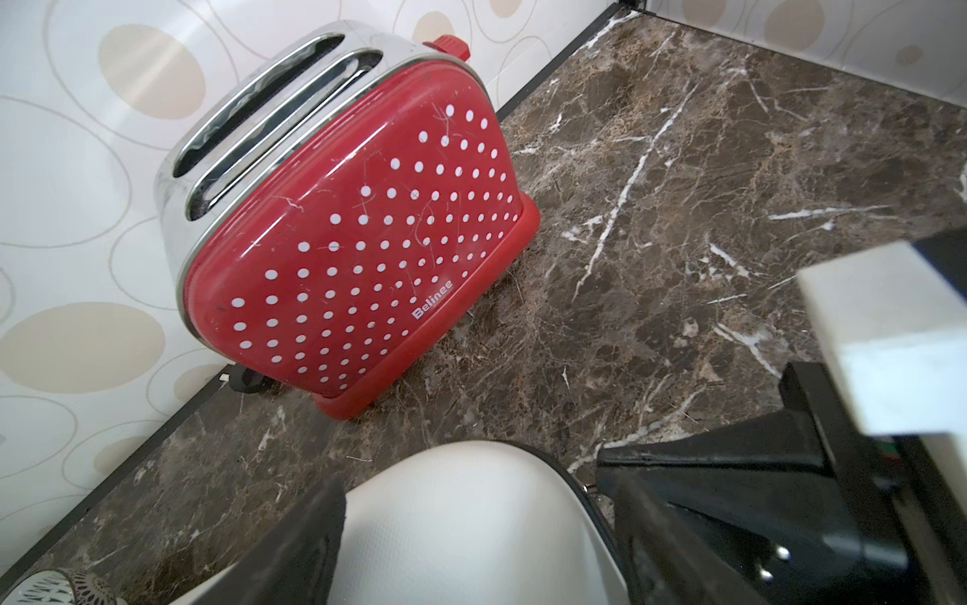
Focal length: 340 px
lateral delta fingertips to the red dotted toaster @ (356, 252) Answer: left 8 centimetres
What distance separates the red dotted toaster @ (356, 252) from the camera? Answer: ~22 centimetres
